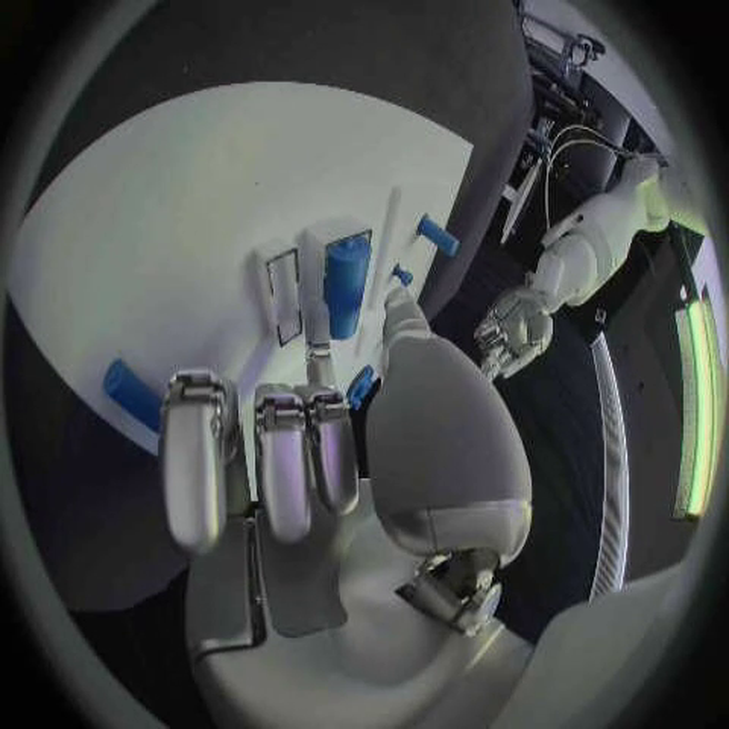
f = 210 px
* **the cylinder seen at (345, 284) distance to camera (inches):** 4.9
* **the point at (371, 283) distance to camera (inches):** 7.9
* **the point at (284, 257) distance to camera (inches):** 3.9
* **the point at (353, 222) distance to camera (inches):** 4.9
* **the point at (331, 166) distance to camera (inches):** 3.8
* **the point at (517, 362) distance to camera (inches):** 10.2
